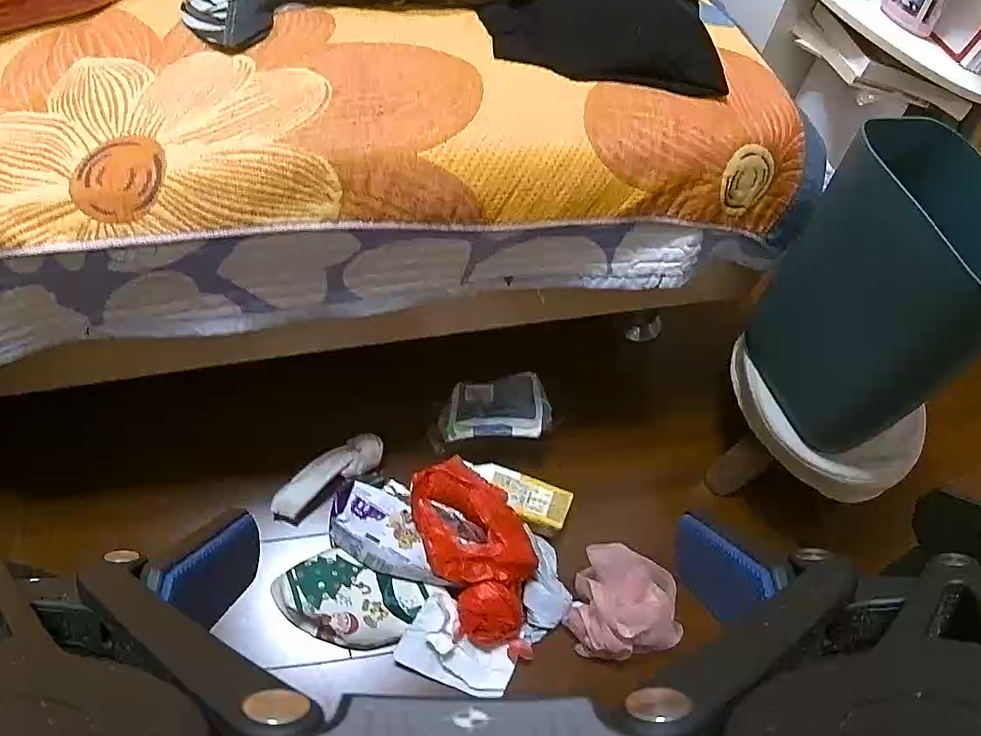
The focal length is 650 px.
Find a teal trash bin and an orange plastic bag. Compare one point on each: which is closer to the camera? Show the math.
Teal trash bin: pixel (917, 259), depth ≈ 41.6 cm
Orange plastic bag: pixel (497, 566), depth ≈ 60.5 cm
Compare the depths: 41.6 < 60.5
Closer: teal trash bin
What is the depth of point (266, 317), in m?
0.516
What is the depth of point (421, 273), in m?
0.530
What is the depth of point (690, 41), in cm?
53.2
